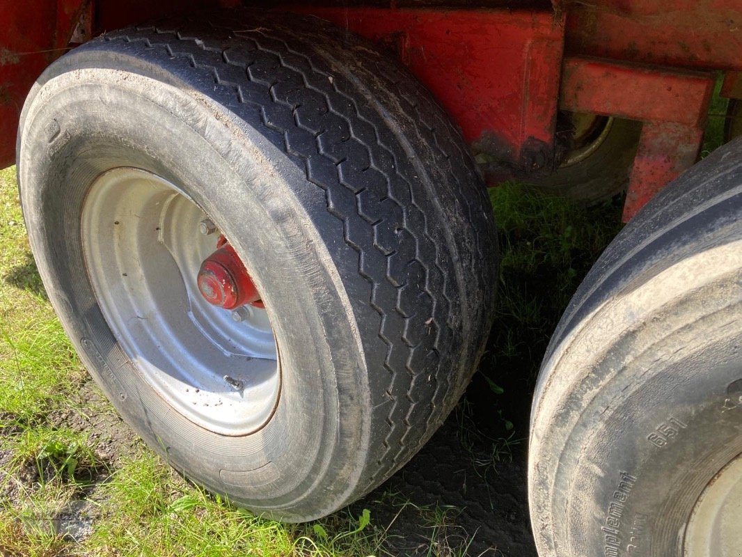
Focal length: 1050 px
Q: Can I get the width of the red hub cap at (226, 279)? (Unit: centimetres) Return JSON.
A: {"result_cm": 12.5}
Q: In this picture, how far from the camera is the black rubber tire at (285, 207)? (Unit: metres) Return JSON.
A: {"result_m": 1.821}
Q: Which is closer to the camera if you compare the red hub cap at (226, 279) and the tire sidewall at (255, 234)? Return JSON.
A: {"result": "tire sidewall"}
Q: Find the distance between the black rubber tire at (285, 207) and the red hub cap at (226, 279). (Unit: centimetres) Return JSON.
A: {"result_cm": 43.7}
